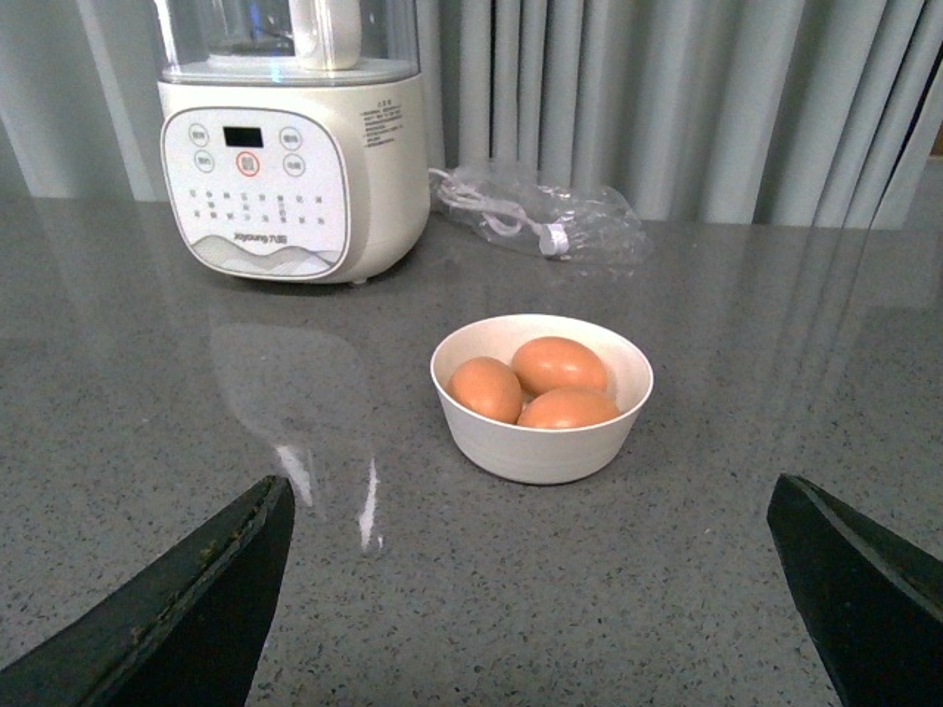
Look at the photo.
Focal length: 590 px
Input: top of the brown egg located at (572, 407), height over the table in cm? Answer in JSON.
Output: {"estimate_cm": 4.4}
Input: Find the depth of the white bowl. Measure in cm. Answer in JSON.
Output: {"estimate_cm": 28.6}
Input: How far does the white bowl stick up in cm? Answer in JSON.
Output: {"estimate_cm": 4.6}
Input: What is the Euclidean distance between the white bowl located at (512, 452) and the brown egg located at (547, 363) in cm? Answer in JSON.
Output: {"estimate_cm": 7.0}
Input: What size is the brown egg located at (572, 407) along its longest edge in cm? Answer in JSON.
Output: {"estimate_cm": 4.5}
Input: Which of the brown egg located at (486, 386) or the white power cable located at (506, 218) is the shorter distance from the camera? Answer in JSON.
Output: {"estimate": "brown egg"}
